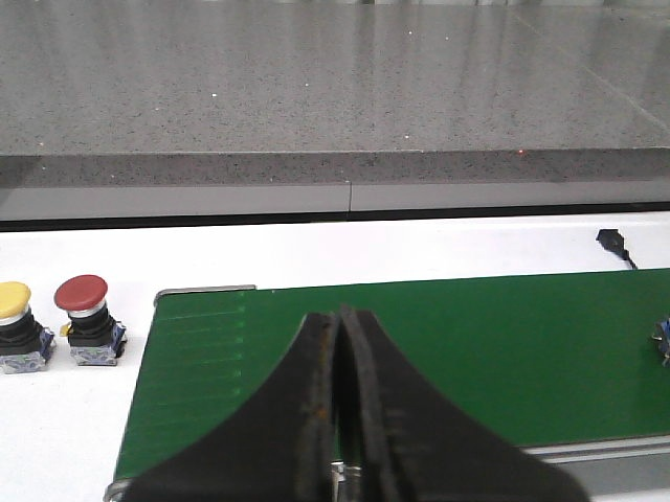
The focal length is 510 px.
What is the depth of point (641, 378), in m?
0.35
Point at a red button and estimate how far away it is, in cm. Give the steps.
Position in the image: (85, 303)
Edge pixels: (56, 292), (106, 292)
Span in the image = 106 - 56 = 50 px
Real span ≈ 3.7 cm
Depth = focal length × real span / span in the image = 510 × 3.7 / 50 = 37.7 cm
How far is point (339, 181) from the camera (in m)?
0.57
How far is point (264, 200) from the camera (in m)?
0.59
